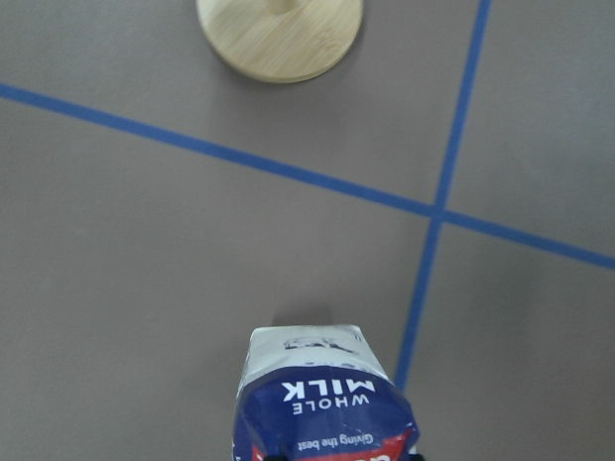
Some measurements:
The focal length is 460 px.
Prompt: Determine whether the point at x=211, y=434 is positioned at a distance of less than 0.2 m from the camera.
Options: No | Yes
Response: No

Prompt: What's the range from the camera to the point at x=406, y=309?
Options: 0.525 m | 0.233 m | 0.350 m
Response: 0.350 m

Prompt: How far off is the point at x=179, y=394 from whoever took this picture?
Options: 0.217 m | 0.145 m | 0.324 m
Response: 0.324 m

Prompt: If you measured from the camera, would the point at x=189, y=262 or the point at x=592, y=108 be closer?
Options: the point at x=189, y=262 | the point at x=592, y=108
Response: the point at x=189, y=262

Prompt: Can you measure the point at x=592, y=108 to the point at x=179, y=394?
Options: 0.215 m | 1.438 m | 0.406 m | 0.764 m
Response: 0.406 m

